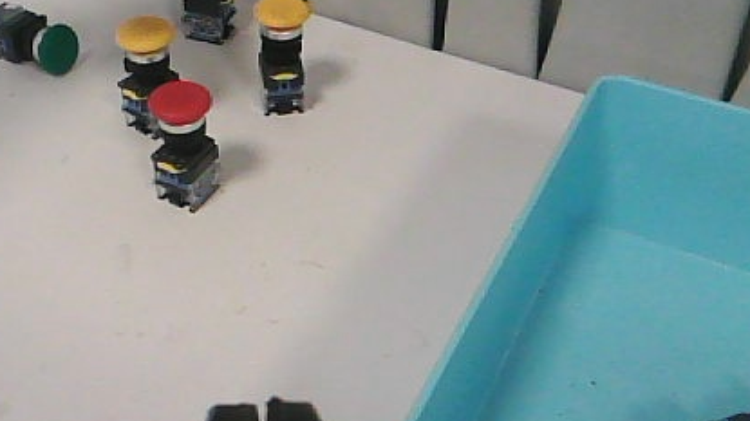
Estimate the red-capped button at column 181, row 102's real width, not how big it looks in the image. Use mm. ~37 millimeters
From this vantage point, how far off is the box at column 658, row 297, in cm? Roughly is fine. ~51 centimeters
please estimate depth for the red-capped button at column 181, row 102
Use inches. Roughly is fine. ~21 inches
